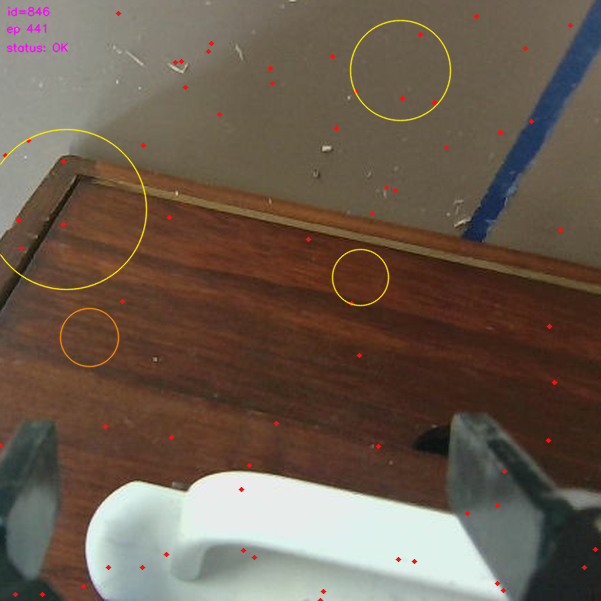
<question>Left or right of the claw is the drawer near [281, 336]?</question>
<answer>right</answer>
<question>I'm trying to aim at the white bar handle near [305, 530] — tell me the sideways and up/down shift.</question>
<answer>17 mm right, 43 mm down</answer>
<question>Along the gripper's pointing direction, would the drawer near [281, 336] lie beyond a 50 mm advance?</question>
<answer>yes</answer>
